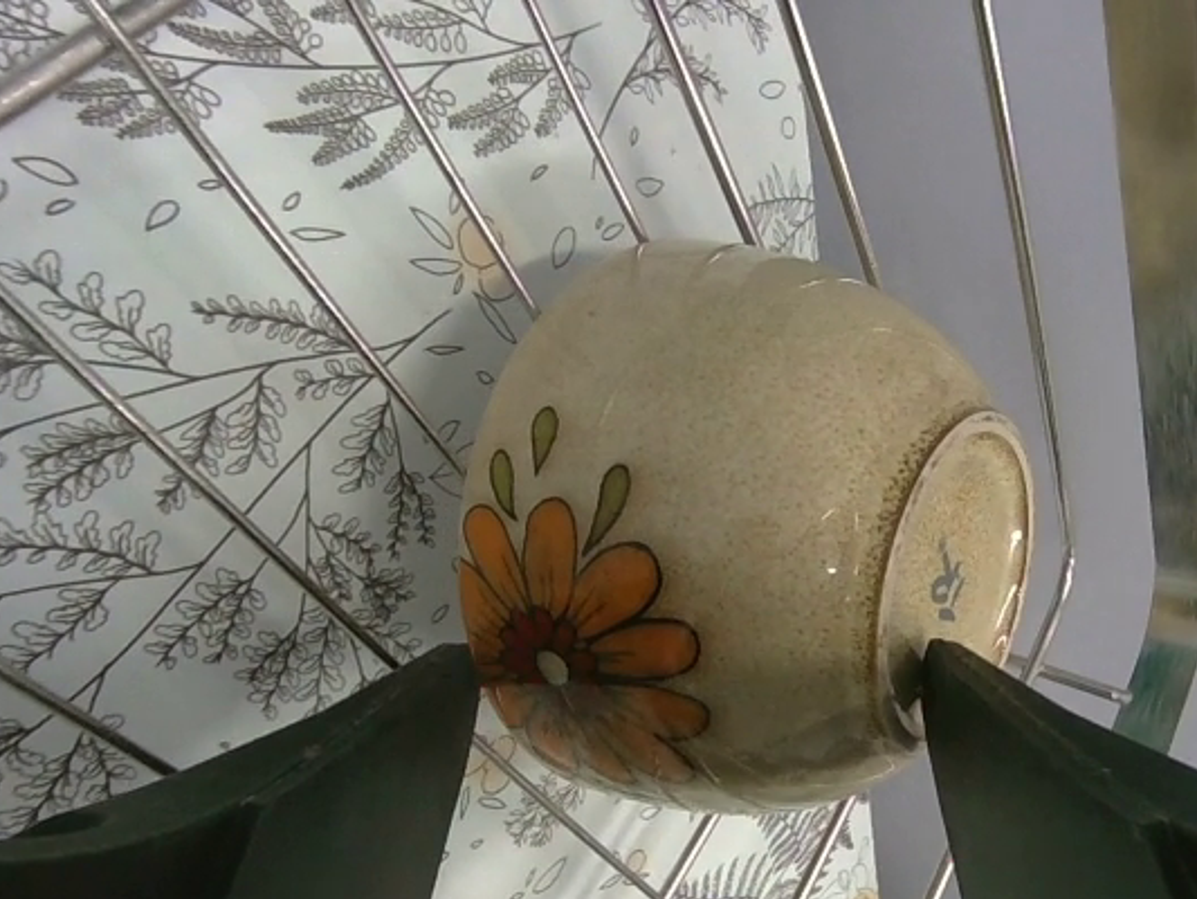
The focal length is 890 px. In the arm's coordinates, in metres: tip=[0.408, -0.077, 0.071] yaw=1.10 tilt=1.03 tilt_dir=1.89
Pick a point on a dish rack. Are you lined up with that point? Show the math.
Dish rack: at (1155, 697)
Spot straight below the gripper: (695, 662)
Offset right in the picture ≈ 0.121 m
Offset up in the picture ≈ -0.031 m
Picture right, in the arm's axes = (cos(yaw), sin(yaw)) = (cos(1.10), sin(1.10)) = (0.454, 0.891)
Picture up, in the arm's axes = (-sin(yaw), cos(yaw)) = (-0.891, 0.454)
Move = offset right × picture right + offset up × picture up = 0.121 × (0.454, 0.891) + (-0.031) × (-0.891, 0.454) = (0.083, 0.094) m
Target = tip + move = (0.408, -0.077) + (0.083, 0.094) = (0.491, 0.017) m
Length of the move = √(0.083² + 0.094²) = 0.125 m
Lined up (within 0.02 m)? 0.125 ≥ 0.02, so no
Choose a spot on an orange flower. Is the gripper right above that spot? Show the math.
Orange flower: at (571, 657)
Spot straight below the gripper: (695, 662)
Offset right in the picture ≈ -0.026 m
Offset up in the picture ≈ 0.008 m
Picture right, in the arm's axes = (cos(yaw), sin(yaw)) = (cos(1.10), sin(1.10)) = (0.454, 0.891)
Picture up, in the arm's axes = (-sin(yaw), cos(yaw)) = (-0.891, 0.454)
Move = offset right × picture right + offset up × picture up = -0.026 × (0.454, 0.891) + 0.008 × (-0.891, 0.454) = (-0.019, -0.020) m
Target = tip + move = (0.408, -0.077) + (-0.019, -0.020) = (0.389, -0.097) m
Length of the move = √((-0.019)² + (-0.020)²) = 0.028 m
Lined up (within 0.02 m)? 0.028 ≥ 0.02, so no
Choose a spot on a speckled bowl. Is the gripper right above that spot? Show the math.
Speckled bowl: at (744, 488)
Spot straight below the gripper: (695, 662)
Offset right in the picture ≈ -0.015 m (as if seen from straight overhead; perspective puts the point's pixel right of the landing spot)
Offset up in the picture ≈ 0.034 m
Picture right, in the arm's axes = (cos(yaw), sin(yaw)) = (cos(1.10), sin(1.10)) = (0.454, 0.891)
Picture up, in the arm's axes = (-sin(yaw), cos(yaw)) = (-0.891, 0.454)
Move = offset right × picture right + offset up × picture up = -0.015 × (0.454, 0.891) + 0.034 × (-0.891, 0.454) = (-0.037, 0.002) m
Target = tip + move = (0.408, -0.077) + (-0.037, 0.002) = (0.371, -0.075) m
Length of the move = √((-0.037)² + 0.002²) = 0.037 m
Lined up (within 0.02 m)? 0.037 ≥ 0.02, so no
